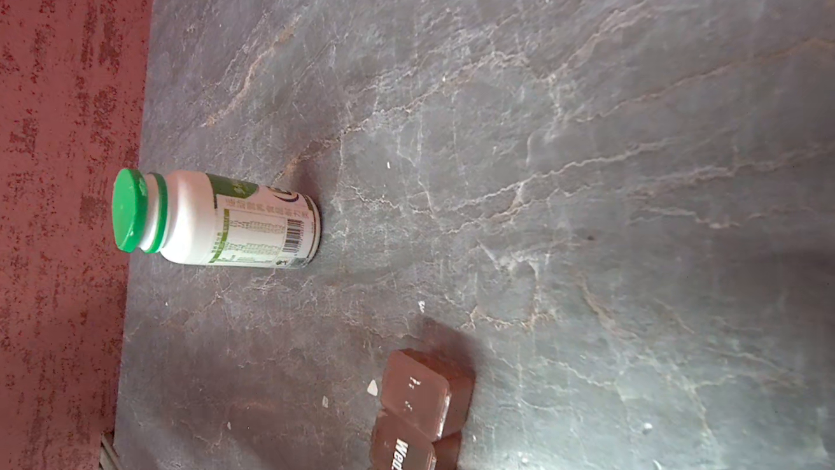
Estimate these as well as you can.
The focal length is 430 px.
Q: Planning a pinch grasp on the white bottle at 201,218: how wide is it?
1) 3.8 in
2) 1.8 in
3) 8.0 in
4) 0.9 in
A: 2) 1.8 in
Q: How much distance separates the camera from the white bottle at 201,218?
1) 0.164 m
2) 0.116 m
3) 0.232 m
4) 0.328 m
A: 3) 0.232 m
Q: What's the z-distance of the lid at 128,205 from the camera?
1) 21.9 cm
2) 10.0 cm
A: 1) 21.9 cm
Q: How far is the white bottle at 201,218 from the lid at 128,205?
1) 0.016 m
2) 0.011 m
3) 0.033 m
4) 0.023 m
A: 3) 0.033 m
